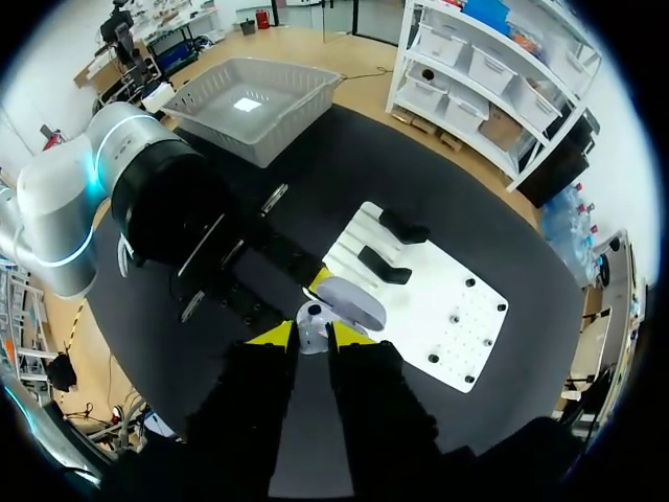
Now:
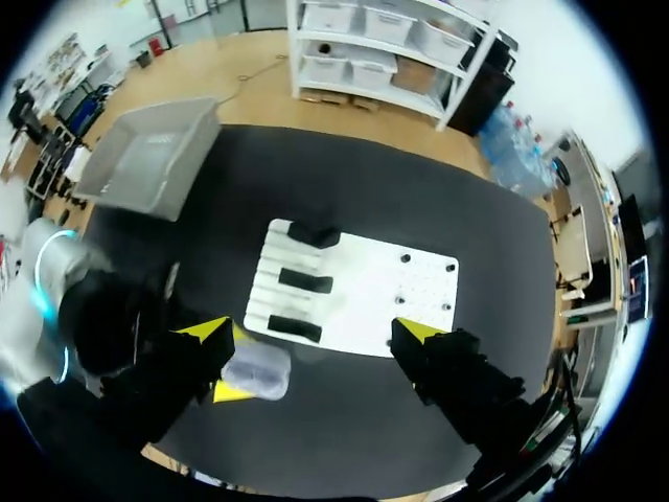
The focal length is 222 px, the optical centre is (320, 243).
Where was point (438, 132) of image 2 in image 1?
[508, 192]
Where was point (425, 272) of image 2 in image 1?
[481, 302]
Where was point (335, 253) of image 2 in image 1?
[414, 253]
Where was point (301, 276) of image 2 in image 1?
[379, 261]
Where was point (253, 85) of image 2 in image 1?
[350, 86]
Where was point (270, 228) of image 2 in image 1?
[361, 208]
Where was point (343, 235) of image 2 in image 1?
[426, 239]
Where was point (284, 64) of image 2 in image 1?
[385, 77]
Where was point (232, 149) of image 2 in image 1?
[337, 127]
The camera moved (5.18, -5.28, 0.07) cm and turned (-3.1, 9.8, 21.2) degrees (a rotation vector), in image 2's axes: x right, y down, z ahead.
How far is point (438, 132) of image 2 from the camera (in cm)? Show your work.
Same point in image 1: (508, 192)
Lens distortion: too large to triangulate
Depth ≈ 136.3 cm
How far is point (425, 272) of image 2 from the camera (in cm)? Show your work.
Same point in image 1: (481, 302)
Lens distortion: too large to triangulate
Depth ≈ 29.5 cm
